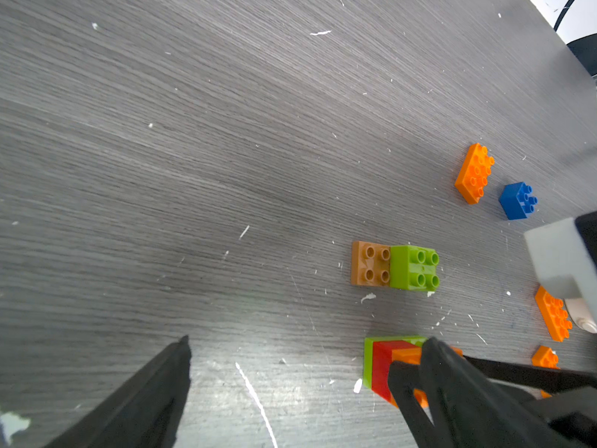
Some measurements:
- What is the forward (approach-axis) distance from the jaw tips to the lime green brick at (413, 262) in cm?
= 9.5
- 9 cm forward along the gripper axis — would that still leave it short of the orange brick at (470, 184)?
= yes
- The orange brick at (470, 184) is on the left or the right of the end effector?
= right
- Sideways move to line up with the lime green brick at (413, 262), please. I need it in cm.
= 8.7 to the right
